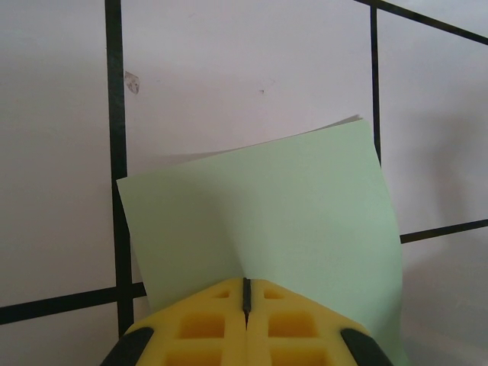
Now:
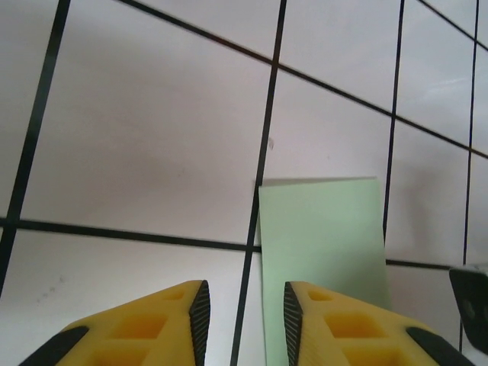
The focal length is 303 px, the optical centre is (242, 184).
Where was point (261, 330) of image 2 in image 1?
out of view
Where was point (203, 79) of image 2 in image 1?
out of view
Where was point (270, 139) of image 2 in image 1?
[128, 76]
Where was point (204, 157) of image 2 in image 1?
out of view
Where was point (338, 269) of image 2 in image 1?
[311, 277]
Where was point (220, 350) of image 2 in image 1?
out of view
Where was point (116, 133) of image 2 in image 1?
out of view
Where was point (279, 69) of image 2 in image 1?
out of view
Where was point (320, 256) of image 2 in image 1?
[274, 266]
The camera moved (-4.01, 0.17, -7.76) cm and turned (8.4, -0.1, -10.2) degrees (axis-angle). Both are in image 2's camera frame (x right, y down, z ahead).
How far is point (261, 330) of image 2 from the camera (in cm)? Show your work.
Match in image 1: out of view, so can't triangulate
Depth ≈ 15.3 cm
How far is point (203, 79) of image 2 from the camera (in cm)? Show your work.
Match in image 1: out of view, so can't triangulate
Depth ≈ 14.5 cm
